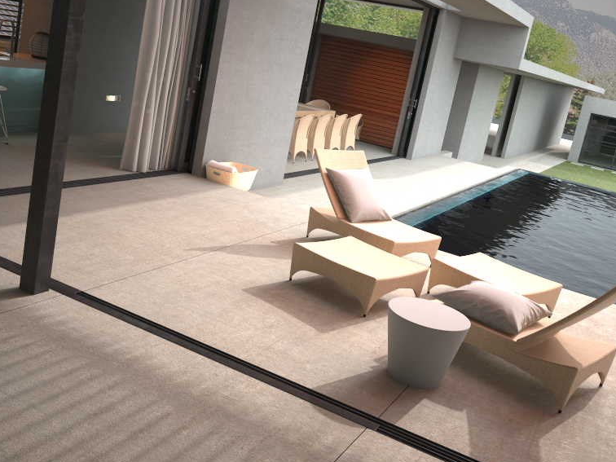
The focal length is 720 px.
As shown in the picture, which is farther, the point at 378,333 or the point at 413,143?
the point at 413,143

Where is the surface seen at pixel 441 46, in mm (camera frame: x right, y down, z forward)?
(2868, -3987, 15425)

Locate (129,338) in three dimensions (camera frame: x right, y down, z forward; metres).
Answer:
(-0.97, 0.59, 3.94)

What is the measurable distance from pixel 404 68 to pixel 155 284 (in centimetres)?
1651

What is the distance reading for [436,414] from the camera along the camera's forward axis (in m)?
3.87

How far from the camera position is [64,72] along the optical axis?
154 inches

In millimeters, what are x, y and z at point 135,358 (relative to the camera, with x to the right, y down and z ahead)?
(-892, 656, 3735)

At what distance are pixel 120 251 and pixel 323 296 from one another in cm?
155

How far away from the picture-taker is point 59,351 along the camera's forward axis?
11.9ft

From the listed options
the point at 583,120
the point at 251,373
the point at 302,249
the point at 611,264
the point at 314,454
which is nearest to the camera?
the point at 314,454

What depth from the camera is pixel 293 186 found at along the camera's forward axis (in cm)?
1049

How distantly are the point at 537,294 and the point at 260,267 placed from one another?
210 centimetres

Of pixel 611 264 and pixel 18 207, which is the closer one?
pixel 18 207

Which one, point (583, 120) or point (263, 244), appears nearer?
point (263, 244)

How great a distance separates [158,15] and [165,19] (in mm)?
196

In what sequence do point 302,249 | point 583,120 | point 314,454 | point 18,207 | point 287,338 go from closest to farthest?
point 314,454
point 287,338
point 302,249
point 18,207
point 583,120

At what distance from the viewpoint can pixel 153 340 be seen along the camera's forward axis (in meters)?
3.98

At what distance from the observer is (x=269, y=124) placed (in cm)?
954

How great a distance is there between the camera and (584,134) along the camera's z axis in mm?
30201

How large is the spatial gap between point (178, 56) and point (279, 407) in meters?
5.41

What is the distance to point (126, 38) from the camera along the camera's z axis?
972 cm

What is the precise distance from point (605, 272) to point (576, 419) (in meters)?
5.44

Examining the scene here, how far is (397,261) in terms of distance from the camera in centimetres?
554
